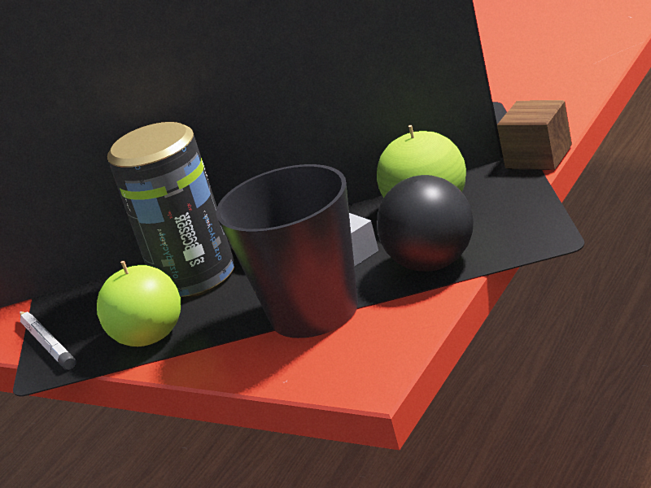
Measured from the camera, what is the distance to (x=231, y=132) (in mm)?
1005

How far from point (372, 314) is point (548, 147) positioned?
8.57 inches

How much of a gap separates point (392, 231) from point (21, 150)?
30.0 cm

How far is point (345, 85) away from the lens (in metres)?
1.00

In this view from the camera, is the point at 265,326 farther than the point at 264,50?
No

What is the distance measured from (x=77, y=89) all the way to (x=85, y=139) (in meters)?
0.04

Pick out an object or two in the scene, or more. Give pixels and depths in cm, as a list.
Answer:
- can (172,206): 93.9 cm
- ball (425,223): 88.5 cm

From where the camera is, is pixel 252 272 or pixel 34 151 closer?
pixel 252 272

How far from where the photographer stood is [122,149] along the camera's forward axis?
0.94m

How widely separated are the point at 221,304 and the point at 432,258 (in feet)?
0.55

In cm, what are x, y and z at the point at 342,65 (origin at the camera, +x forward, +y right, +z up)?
(99.5, 1.4, 13.9)

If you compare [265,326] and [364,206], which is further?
[364,206]

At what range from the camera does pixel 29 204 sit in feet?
3.30

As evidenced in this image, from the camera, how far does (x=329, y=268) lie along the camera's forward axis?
2.834 feet

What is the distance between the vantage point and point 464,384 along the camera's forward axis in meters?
2.22

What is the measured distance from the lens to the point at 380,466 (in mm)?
2082

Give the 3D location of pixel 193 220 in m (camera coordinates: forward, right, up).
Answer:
(0.950, -0.098, 0.017)

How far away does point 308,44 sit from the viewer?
983mm
